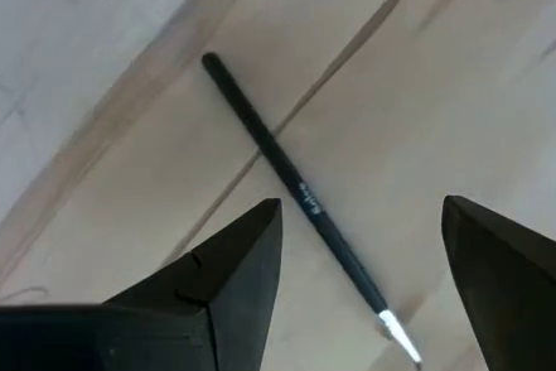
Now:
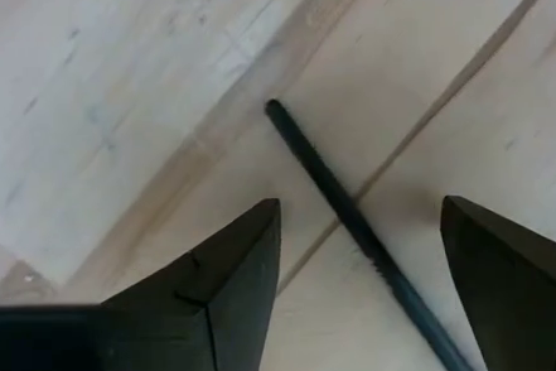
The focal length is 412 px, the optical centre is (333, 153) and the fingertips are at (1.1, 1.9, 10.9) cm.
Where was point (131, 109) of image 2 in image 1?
[40, 75]
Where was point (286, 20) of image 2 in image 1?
out of view
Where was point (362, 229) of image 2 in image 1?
[284, 163]
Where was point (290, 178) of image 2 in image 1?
[219, 121]
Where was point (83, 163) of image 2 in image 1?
out of view
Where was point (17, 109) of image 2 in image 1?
out of view
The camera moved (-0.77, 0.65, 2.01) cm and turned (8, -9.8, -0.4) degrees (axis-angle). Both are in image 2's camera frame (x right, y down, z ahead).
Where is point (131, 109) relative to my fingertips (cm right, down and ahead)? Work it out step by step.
Match in image 1: (40, 75)
Lens distortion: small
Corrected for the turn = (40, 75) rotated by (-8, 9.8, 0.4) degrees = (139, 137)
Disparity in y = 137 − 109 = 28 px
Pixels from centre = 137 − 153 = -16 px
Depth = (focal length × move down − pixels from centre × move ahead) ÷ disparity = (412 × 0.65 − (-16) × 2.01) ÷ 28 = (267.8 − (-32.16)) ÷ 28 = 299.96 ÷ 28 = 10.7 cm
Right of the camera = (x − centre x) × depth ÷ focal length = (131 − 333) × 10.7 ÷ 412 = -5.2 cm
Down from the camera = (y − centre y) × depth ÷ focal length = (109 − 153) × 10.7 ÷ 412 = -1.1 cm
Offset = (right, down, depth) − fingertips = (-5.2, -1.1, 10.7) − (1.1, 1.9, 10.9) = (-6.3, -3.0, -0.2) cm
Between the fingers? no
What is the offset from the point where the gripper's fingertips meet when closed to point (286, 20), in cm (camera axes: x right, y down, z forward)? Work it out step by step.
Match in image 1: out of view, so can't triangulate
Depth ≈ 11.0 cm
Right of the camera = (x − centre x) × depth ÷ focal length = (286 − 333) × 11.0 ÷ 412 = -1.3 cm
Down from the camera = (y − centre y) × depth ÷ focal length = (20 − 153) × 11.0 ÷ 412 = -3.6 cm
Offset = (right, down, depth) − fingertips = (-1.3, -3.6, 11.0) − (1.1, 1.9, 10.9) = (-2.4, -5.5, 0.1) cm
Between the fingers? no
